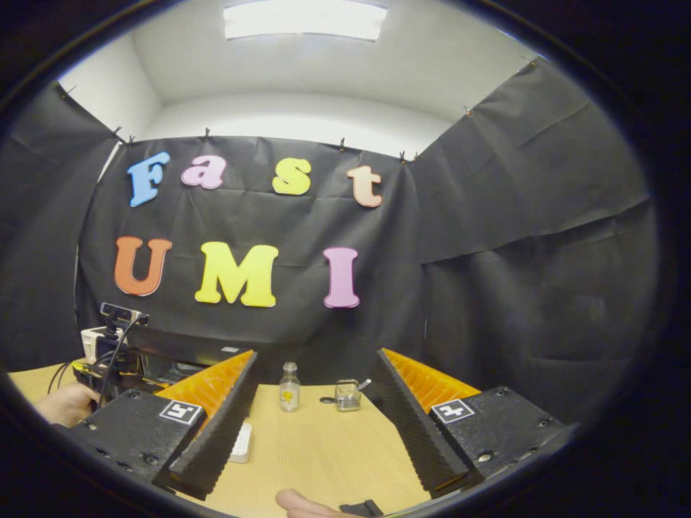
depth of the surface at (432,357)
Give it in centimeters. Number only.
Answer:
95.6
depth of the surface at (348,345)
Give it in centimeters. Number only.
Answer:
98.0
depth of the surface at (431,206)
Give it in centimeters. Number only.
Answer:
119.5
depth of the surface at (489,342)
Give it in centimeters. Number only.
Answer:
70.2
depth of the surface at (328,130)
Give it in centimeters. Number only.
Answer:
168.9
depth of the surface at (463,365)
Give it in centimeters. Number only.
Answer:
77.4
